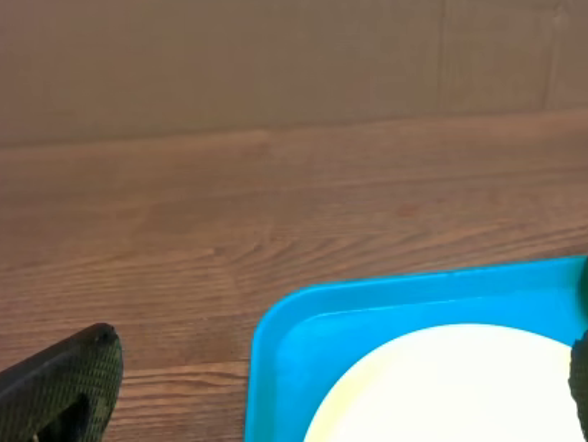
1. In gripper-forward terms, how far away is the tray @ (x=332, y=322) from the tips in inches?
6.9 inches
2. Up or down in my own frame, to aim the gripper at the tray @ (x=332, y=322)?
down
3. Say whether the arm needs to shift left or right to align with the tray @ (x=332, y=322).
left
